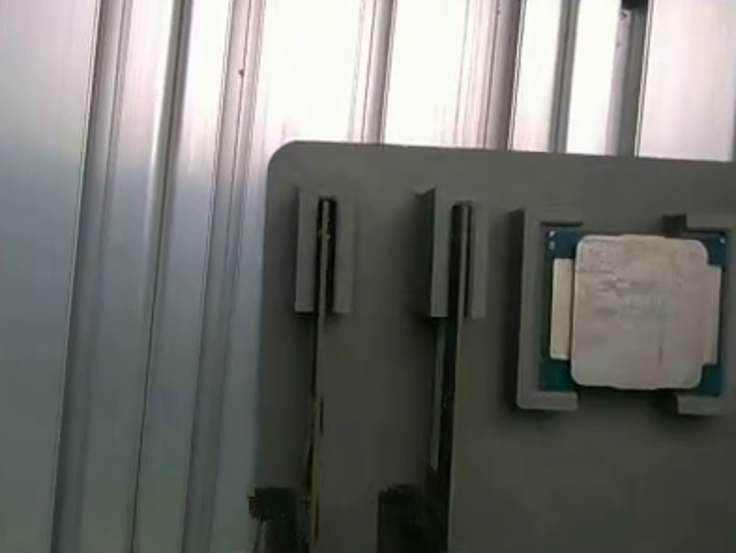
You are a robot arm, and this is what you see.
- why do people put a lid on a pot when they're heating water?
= it keeps the heat in so the water boils faster.
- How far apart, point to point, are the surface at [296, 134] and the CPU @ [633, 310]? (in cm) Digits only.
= 11.0
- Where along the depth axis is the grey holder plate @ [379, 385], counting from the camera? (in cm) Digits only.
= 21.9
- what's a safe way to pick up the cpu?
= hold it gently by its edges and don't touch the contacts underneath.
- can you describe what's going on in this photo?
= a grey plate with raised holders sits on a shiny ribbed metal surface. a cpu rests in a square holder on the right, and two thin boards stand on edge in narrow slots to its left.
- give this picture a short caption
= computer parts in a grey holder
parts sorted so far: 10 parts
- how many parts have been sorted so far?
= 10 parts have been sorted so far.
